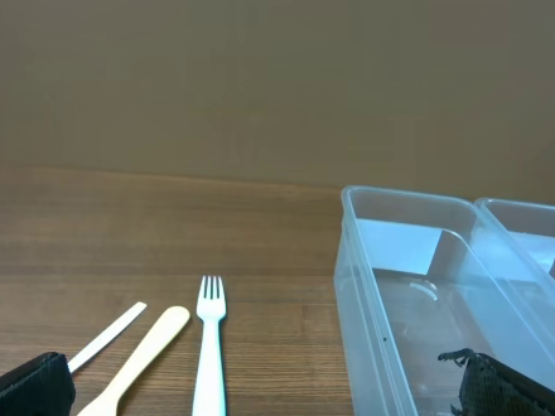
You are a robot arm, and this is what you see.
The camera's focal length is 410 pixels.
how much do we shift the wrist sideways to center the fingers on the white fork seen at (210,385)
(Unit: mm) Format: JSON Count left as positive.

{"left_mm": 42}

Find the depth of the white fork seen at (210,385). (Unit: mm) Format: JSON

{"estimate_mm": 292}

